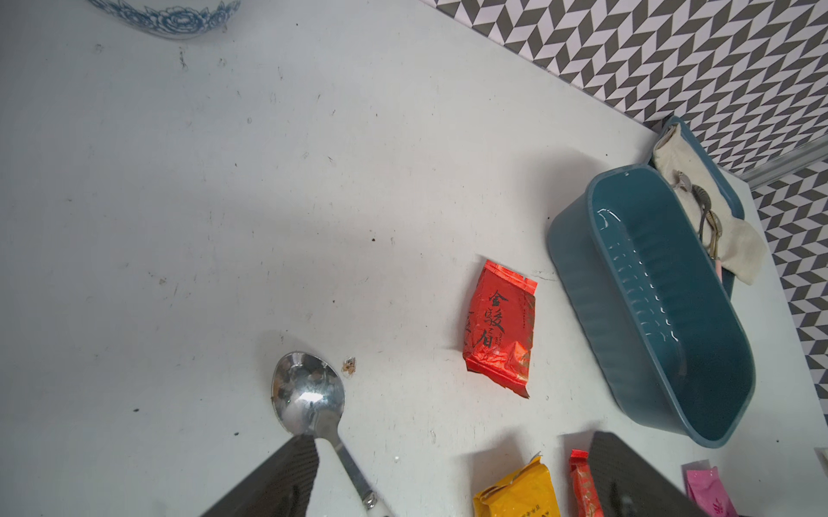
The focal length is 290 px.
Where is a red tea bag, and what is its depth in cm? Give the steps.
Pixel: (501, 309)
Endpoints: (495, 381), (504, 267)
Size in pixels = sqrt((504 - 495)^2 + (381 - 267)^2) = 114 px
Physical size: about 8.7 cm
Depth = focal length * physical size / size in pixels = 290 * 8.7 / 114 = 22.1 cm
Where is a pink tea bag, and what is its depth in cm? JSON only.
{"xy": [705, 489], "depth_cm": 30.1}
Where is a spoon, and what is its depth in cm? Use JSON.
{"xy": [308, 392], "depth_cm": 16.1}
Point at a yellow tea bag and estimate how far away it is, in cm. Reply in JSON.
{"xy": [522, 496], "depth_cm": 19.3}
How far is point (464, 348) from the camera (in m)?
0.218
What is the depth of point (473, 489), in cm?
20.2
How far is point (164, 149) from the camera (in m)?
0.181
